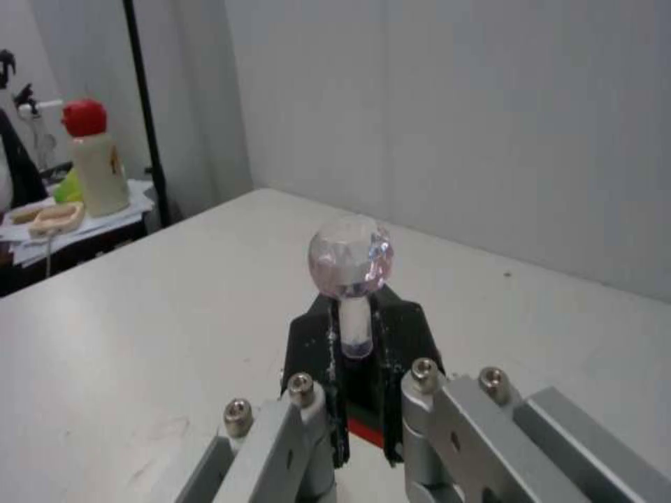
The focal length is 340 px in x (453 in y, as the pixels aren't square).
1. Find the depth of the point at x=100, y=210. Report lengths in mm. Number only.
774
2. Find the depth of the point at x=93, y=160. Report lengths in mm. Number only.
744
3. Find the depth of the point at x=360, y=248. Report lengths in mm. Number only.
99
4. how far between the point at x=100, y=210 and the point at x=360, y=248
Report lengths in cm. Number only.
87.4
